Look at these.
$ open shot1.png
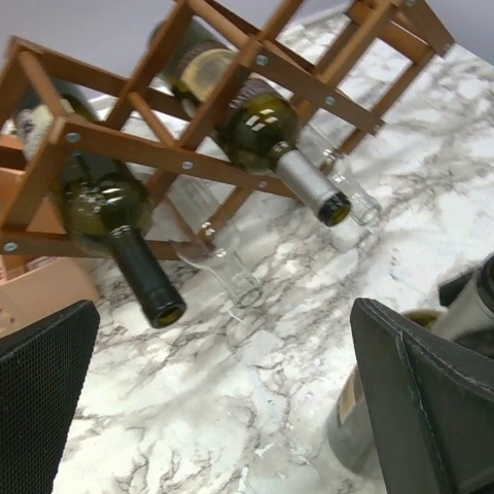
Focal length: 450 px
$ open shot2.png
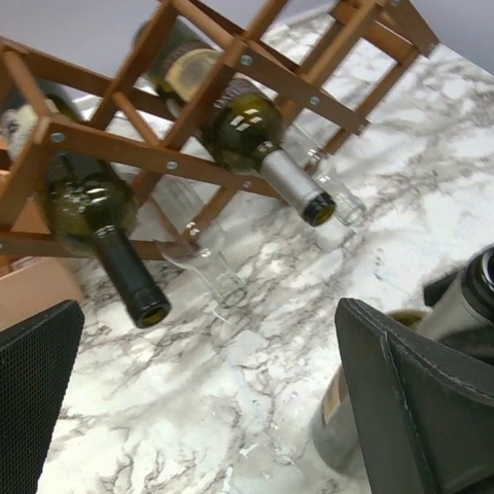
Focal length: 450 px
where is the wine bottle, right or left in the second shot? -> left
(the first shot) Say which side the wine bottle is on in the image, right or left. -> left
